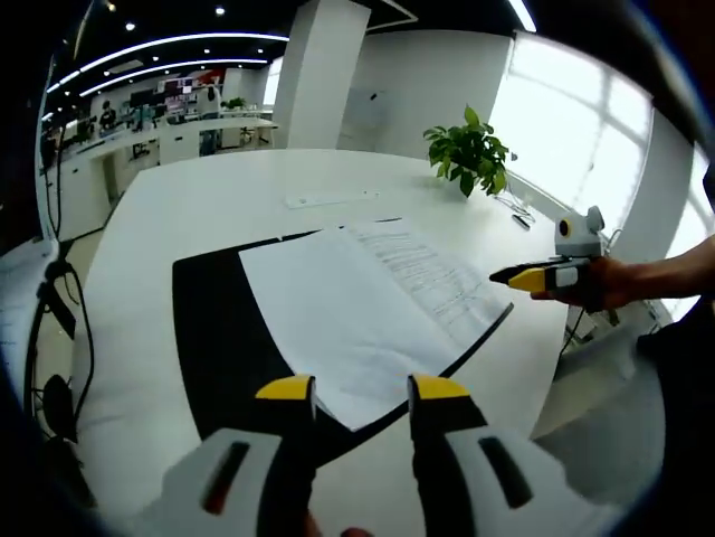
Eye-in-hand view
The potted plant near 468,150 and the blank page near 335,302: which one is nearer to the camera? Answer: the blank page
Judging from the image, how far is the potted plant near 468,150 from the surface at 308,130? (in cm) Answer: about 234.6 cm
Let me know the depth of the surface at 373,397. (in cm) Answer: about 20.3 cm
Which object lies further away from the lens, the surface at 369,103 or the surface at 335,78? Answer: the surface at 369,103
